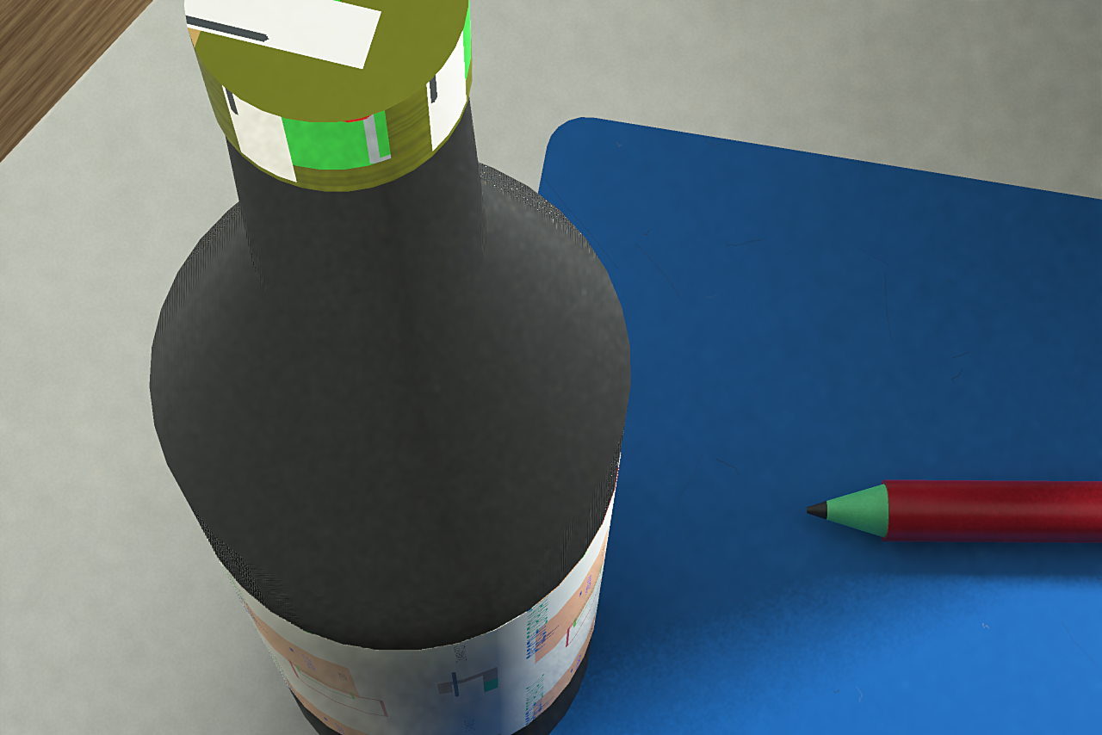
Can you estimate how far the spot at pixel (591, 730) is from the bottle at (391, 379)? Answer: Roughly 23.4 cm
Next, the distance between the spot at pixel (364, 129) and the spot at pixel (637, 478). Answer: Roughly 30.6 cm
Which of the spot at pixel (591, 730) and the bottle at (391, 379) is the camera farther from? Answer: The spot at pixel (591, 730)
Estimate the camera's range to the spot at pixel (891, 489). Answer: Roughly 49.9 cm
